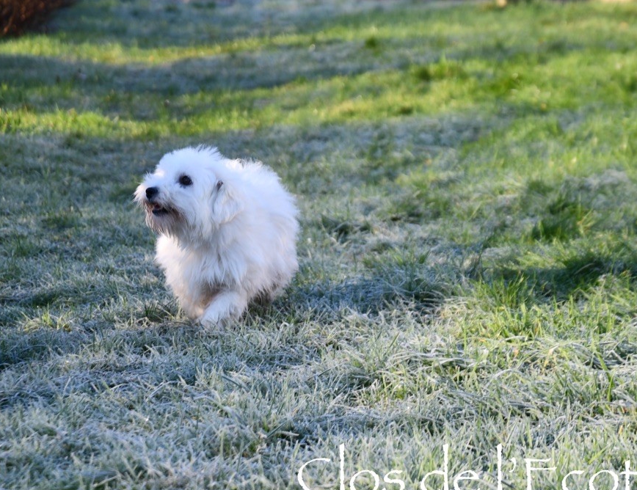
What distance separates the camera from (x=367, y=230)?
18.8 feet

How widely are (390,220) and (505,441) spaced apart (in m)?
3.13

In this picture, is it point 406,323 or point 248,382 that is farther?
point 406,323

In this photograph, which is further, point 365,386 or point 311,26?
point 311,26

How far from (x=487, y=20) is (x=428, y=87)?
477 cm

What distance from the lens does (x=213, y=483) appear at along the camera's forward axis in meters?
2.63

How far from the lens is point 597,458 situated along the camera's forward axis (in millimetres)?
2733

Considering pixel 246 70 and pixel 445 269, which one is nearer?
pixel 445 269

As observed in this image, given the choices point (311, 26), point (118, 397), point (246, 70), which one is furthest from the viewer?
point (311, 26)

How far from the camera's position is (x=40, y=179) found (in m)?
6.70

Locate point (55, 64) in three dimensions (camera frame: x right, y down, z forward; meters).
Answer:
(-3.59, -2.46, 11.12)

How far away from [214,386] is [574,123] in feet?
18.3

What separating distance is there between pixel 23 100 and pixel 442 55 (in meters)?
5.40

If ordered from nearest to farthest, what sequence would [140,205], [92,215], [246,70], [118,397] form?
[118,397] → [140,205] → [92,215] → [246,70]

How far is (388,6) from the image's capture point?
1706 cm

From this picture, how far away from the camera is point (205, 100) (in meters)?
9.93

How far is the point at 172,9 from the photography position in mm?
17144

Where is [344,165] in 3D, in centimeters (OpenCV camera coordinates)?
(24, -72, 731)

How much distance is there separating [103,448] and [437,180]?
14.0 ft

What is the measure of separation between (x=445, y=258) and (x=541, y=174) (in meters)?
1.86

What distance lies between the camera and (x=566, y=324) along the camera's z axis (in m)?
3.79

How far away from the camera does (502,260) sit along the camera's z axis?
4.83 metres

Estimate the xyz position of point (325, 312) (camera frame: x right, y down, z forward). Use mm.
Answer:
(37, 355, 4232)
